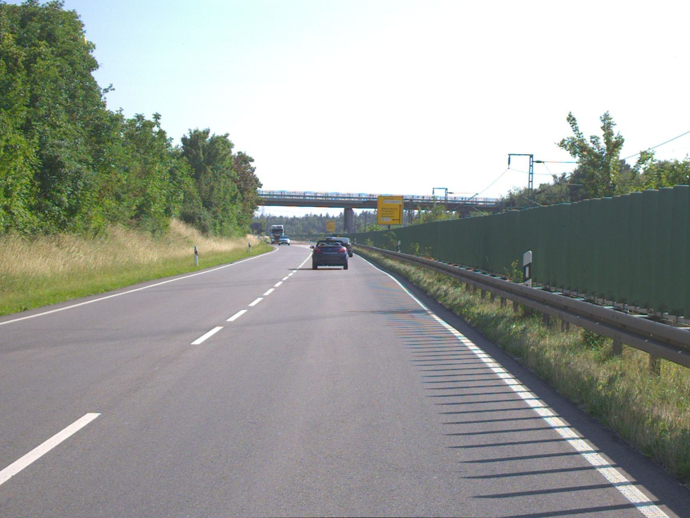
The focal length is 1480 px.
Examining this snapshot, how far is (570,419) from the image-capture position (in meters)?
12.3

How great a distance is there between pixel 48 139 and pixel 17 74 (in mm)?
8512

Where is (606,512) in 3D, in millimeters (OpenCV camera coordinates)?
(1458, 1401, 8228)

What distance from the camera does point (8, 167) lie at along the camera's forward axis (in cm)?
4284

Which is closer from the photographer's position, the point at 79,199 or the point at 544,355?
the point at 544,355

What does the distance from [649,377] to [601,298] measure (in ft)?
13.2

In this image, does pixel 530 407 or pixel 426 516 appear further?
pixel 530 407

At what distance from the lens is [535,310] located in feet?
81.9

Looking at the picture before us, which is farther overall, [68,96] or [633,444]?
[68,96]

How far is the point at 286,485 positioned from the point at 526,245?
17.7 m

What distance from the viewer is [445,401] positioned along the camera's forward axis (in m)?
13.4

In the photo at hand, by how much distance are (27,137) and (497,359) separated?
27718 mm

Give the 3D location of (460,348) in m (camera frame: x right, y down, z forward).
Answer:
(1.54, 1.19, 19.75)

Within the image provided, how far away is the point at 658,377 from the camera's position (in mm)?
14107

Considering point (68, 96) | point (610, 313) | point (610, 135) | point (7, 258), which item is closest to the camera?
point (610, 313)

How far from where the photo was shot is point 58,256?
46.7m

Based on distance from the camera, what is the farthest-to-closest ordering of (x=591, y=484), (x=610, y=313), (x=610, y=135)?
(x=610, y=135)
(x=610, y=313)
(x=591, y=484)

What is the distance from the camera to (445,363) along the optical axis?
17.4 meters

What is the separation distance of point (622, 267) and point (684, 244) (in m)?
3.26

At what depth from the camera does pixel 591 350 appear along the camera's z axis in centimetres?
1781

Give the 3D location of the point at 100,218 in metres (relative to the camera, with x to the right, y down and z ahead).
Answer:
(-10.24, -1.69, 61.96)

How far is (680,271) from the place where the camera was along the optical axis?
14.0m

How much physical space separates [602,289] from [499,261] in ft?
43.6
